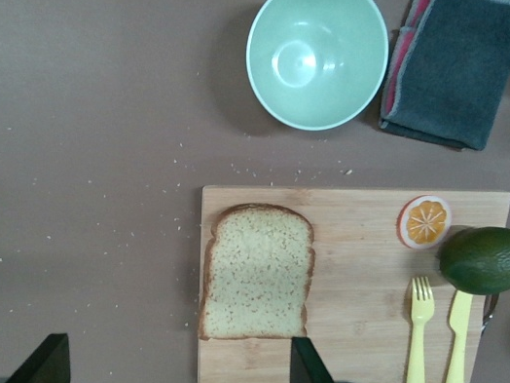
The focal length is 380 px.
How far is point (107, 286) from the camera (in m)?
0.394
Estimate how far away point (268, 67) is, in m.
0.340
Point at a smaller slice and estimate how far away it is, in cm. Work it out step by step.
Location: (424, 220)
Edge pixels: (398, 222), (451, 222)
Apparent span = 451 − 398 = 53 px
True span ≈ 5.8 cm
Distance from the camera = focal length × true span ÷ apparent span = 380 × 5.8 ÷ 53 = 41.6 cm
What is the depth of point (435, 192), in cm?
38.9
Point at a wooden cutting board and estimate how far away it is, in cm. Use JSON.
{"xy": [359, 294], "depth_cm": 40.6}
